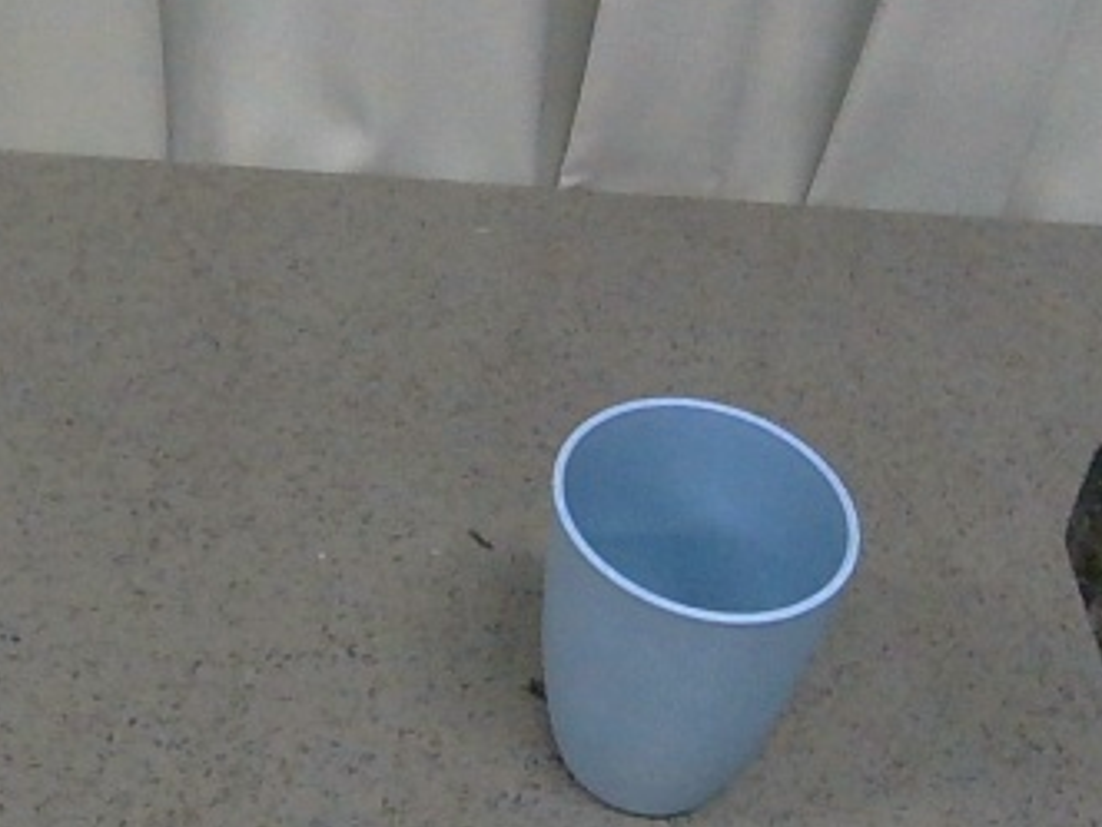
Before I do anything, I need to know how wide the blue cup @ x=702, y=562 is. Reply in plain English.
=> To fit around the blue cup @ x=702, y=562, the fingers should spread 7.1 cm.
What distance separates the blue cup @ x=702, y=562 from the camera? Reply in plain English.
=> The blue cup @ x=702, y=562 sits 40.0 cm from the camera.
